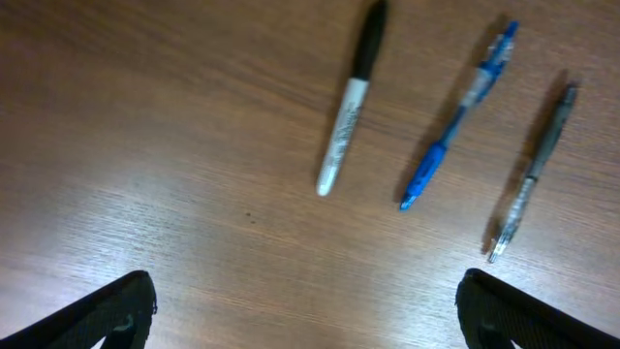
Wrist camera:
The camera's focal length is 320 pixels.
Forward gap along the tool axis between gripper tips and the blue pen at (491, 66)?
Roughly 14.2 cm.

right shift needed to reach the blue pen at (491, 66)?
Yep.

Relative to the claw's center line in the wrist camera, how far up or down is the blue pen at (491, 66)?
That's 4.7 cm up, gripper frame.

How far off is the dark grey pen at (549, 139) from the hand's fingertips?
approx 21.4 cm

